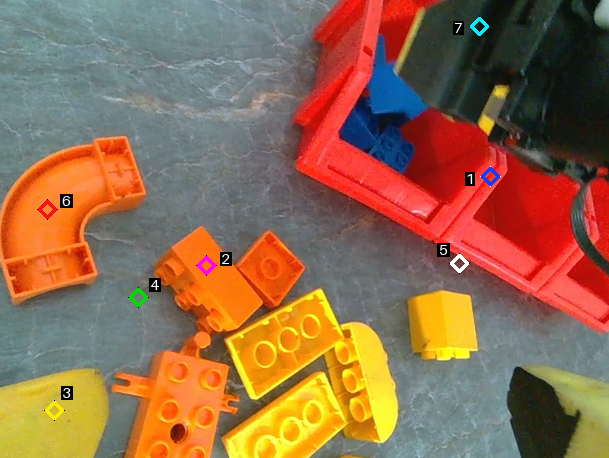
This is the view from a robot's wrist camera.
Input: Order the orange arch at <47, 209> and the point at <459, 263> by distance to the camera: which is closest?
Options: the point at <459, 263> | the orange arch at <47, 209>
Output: the orange arch at <47, 209>
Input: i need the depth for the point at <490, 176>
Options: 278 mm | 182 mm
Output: 278 mm
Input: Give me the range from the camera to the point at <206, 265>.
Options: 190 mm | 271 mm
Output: 190 mm
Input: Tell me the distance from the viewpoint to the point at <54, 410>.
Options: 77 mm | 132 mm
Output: 77 mm
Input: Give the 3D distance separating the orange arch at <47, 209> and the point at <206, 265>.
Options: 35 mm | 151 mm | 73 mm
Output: 73 mm
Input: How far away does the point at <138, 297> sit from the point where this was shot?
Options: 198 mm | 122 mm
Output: 198 mm
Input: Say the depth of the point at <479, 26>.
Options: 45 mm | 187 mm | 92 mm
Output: 187 mm
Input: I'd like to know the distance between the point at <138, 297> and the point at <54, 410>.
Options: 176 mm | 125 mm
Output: 125 mm
